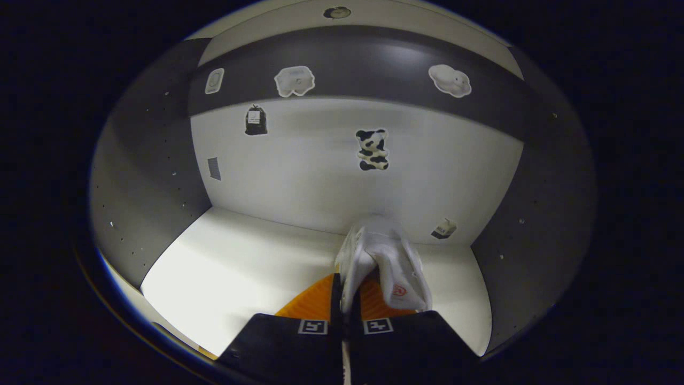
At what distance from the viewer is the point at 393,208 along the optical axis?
20.3 centimetres

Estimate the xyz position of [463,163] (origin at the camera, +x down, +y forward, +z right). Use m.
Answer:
(-0.042, 0.152, 0.135)

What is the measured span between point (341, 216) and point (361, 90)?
0.174 meters

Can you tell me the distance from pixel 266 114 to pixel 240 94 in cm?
5.6

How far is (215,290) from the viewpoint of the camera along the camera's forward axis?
0.435 feet

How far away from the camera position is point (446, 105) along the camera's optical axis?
122 millimetres

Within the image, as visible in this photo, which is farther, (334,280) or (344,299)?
(334,280)

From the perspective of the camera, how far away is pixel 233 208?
0.859 ft

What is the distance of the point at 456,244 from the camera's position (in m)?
0.223

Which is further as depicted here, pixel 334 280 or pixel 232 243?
pixel 232 243

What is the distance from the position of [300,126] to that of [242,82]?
0.111m

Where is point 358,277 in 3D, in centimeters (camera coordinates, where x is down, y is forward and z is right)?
(6.7, 11.2, 1.1)

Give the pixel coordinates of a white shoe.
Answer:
(382,262)

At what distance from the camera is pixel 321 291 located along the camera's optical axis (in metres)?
0.105

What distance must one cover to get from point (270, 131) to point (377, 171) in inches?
5.25

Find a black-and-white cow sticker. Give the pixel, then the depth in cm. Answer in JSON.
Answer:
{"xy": [372, 149], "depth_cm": 16.6}

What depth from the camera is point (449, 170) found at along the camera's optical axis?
0.529 ft

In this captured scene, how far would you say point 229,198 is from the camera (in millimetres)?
248

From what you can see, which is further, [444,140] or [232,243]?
[232,243]
